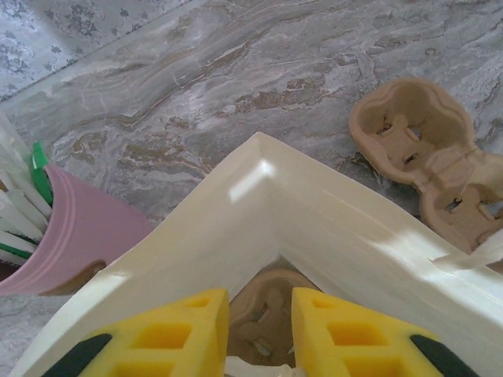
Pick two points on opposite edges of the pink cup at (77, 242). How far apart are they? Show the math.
Physical size: about 9.4 cm
Endpoints: (53, 294), (101, 192)
Apparent size = sqrt((101 - 53)^2 + (294 - 192)^2) = 113 px
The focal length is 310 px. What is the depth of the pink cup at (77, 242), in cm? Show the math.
Depth = focal length * physical size / apparent size = 310 * 9.4 / 113 = 25.8 cm
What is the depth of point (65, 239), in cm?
22.1
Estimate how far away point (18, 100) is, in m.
0.46
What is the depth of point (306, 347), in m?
0.07
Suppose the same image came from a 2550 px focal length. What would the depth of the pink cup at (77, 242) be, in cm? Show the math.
Depth = focal length * physical size / apparent size = 2550 * 9.4 / 113 = 212.1 cm
